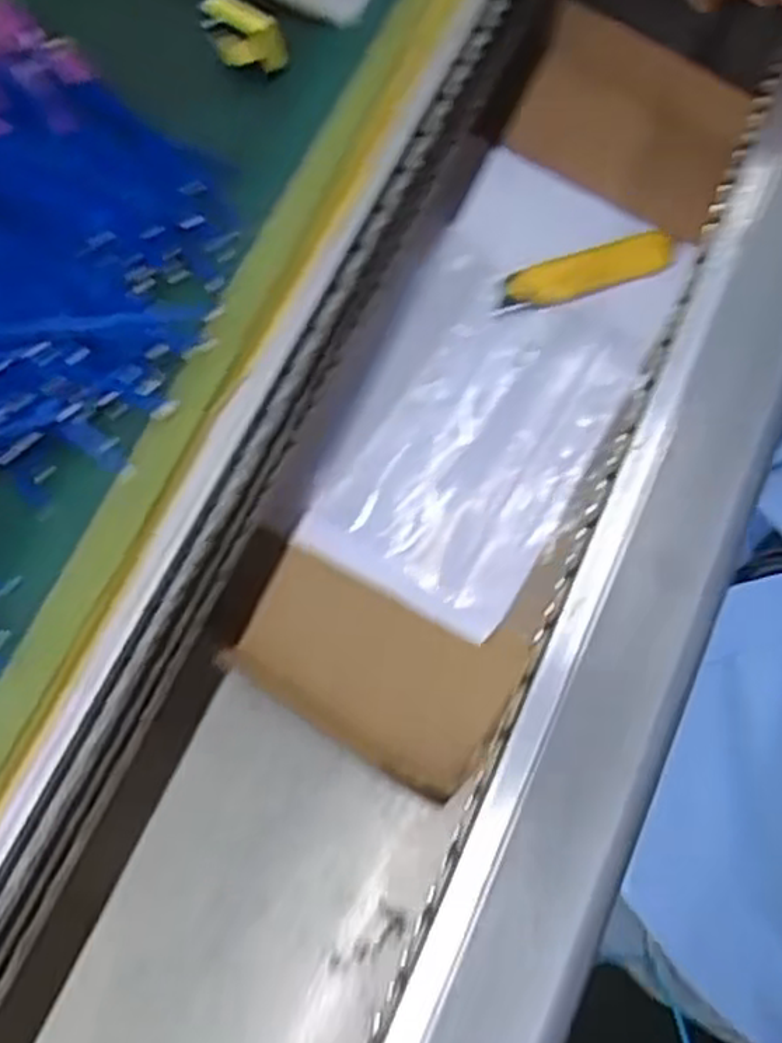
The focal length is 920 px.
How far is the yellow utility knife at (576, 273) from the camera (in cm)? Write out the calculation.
Opposite edges: (500, 300), (674, 247)
Physical size parallel to the image plane ≈ 9.0 cm
Size in the image = √((674 - 500)² + (300 - 247)²) = 182 px
Distance = focal length × physical size / size in the image = 920 × 9.0 / 182 = 45.5 cm
